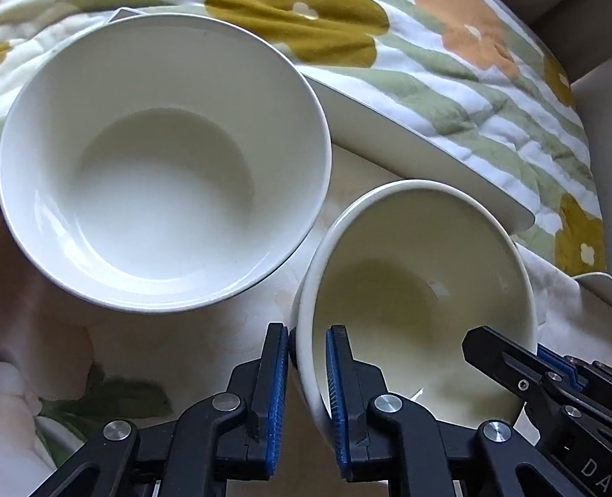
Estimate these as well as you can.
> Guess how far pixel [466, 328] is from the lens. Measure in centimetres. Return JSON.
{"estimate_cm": 14.9}
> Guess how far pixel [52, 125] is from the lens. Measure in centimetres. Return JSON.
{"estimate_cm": 9.5}
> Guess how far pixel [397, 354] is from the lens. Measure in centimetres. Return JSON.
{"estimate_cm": 15.3}
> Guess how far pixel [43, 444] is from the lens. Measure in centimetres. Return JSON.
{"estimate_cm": 9.8}
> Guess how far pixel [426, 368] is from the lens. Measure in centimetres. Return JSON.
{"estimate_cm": 15.4}
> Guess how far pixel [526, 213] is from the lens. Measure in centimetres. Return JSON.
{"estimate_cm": 18.3}
